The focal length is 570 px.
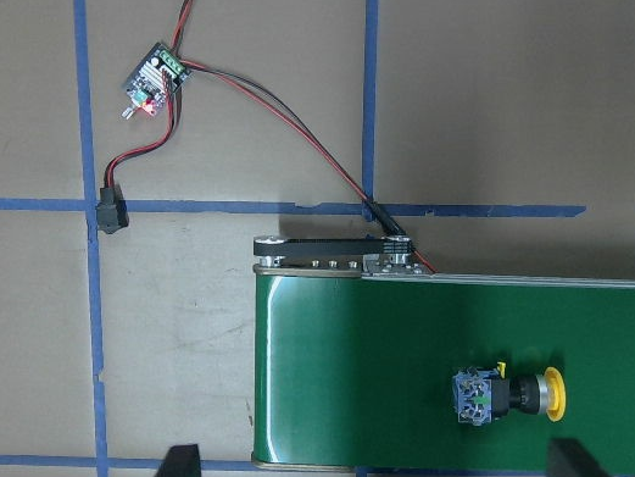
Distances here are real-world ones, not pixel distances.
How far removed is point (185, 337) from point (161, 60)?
236 millimetres

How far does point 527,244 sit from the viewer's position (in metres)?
0.486

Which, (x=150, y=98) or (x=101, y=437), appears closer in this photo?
(x=150, y=98)

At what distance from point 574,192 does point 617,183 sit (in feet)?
0.121

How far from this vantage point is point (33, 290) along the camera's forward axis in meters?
0.504

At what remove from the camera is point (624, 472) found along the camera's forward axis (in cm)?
43.4

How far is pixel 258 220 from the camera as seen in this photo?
489 millimetres

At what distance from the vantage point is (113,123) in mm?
482

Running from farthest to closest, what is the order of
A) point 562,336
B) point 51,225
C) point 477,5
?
point 51,225 > point 477,5 > point 562,336

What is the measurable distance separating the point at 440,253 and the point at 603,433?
18.9 cm

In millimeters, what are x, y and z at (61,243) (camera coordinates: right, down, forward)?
(-224, 4, 497)

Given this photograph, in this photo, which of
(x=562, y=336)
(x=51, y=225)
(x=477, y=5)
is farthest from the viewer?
(x=51, y=225)

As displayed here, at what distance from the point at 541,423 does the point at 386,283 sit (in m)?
0.164

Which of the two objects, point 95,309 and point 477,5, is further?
point 95,309

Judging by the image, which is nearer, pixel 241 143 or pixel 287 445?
pixel 287 445

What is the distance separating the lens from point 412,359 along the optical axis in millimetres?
427

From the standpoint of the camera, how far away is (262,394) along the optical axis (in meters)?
0.433

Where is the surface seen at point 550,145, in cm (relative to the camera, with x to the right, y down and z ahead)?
(19.6, -7.8, 47.5)

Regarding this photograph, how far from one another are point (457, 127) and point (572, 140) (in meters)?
0.097

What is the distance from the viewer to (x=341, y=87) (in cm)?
47.3

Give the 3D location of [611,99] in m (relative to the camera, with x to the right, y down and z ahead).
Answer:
(0.244, -0.116, 0.469)

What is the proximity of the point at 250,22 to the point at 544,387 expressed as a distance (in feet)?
1.200

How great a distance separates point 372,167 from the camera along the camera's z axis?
480 millimetres
